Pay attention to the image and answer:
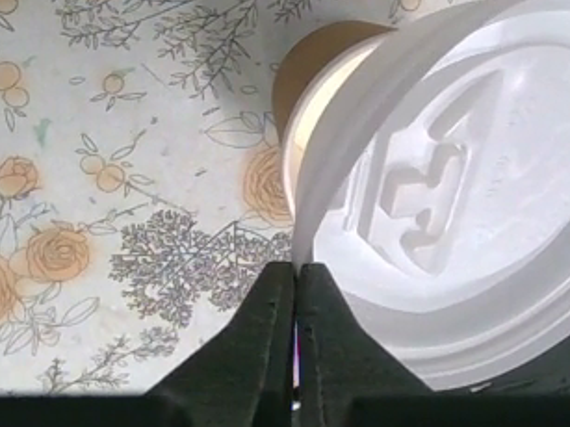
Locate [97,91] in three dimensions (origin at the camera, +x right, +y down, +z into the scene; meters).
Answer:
(-0.078, -0.051, 0.332)

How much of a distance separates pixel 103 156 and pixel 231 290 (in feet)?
0.292

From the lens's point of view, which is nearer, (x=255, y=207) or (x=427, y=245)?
(x=427, y=245)

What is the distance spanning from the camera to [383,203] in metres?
0.157

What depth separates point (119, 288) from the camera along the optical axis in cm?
37.0

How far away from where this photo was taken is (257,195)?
36.6 centimetres

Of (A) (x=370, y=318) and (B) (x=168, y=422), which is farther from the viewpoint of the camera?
(A) (x=370, y=318)

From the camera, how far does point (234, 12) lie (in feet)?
1.082

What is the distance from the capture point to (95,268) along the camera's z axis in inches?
14.34

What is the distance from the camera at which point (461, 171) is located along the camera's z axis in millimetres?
159

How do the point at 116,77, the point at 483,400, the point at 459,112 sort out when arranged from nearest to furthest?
the point at 483,400
the point at 459,112
the point at 116,77

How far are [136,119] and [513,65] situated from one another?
0.220 m

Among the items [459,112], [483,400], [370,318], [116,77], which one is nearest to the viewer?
[483,400]

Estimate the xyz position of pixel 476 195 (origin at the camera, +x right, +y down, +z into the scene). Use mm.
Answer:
(40, -4, 164)

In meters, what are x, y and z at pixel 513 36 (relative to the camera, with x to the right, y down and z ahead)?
(0.042, -0.033, 0.144)

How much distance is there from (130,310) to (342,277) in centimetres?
23.0

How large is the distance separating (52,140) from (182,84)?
59 millimetres

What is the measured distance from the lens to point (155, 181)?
353 millimetres

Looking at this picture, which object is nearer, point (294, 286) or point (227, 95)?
point (294, 286)

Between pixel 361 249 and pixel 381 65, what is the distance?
37 millimetres

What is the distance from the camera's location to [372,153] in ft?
0.488

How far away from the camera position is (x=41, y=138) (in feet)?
1.103

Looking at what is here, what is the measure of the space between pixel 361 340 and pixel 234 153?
0.258 meters
